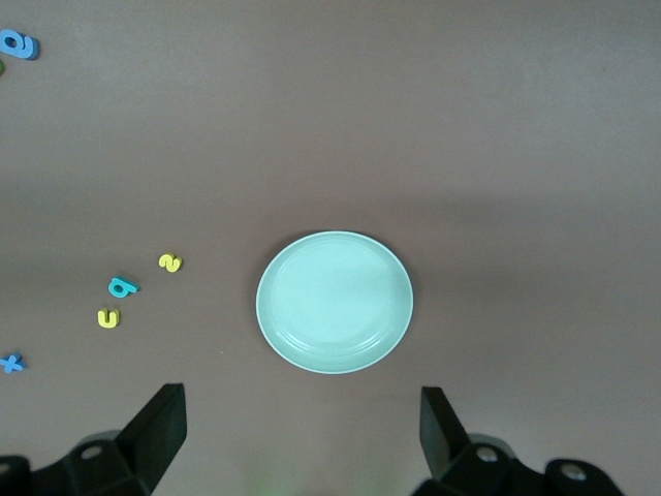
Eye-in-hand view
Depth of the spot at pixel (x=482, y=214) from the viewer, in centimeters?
49.7 cm

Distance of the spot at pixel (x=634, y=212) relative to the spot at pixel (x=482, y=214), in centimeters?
19.8 cm

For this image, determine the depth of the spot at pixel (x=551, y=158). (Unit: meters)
0.479 m

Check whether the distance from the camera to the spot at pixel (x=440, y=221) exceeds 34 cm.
yes

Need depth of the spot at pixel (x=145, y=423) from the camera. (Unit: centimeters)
11.8 cm

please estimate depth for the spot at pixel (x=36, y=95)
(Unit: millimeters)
435 mm

